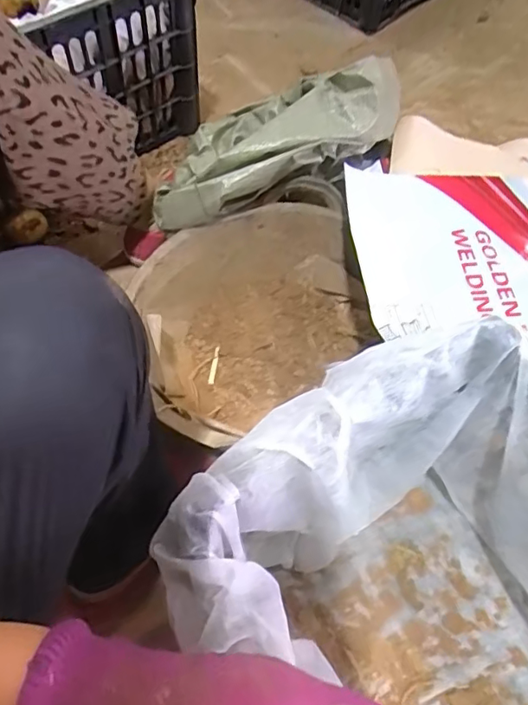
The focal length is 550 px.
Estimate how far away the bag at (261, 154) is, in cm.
71.0
